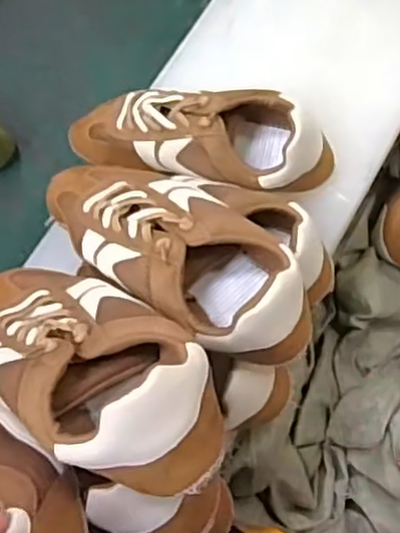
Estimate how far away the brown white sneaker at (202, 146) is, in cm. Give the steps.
Opposite edges: (69, 130), (332, 148)
Physical size across the view ≈ 23.7 cm
Apparent size = √((332 - 69)² + (148 - 130)²) = 264 px
Focal length ≈ 660 px
Distance = focal length · physical size / apparent size = 660 · 23.7 / 264 = 59.2 cm
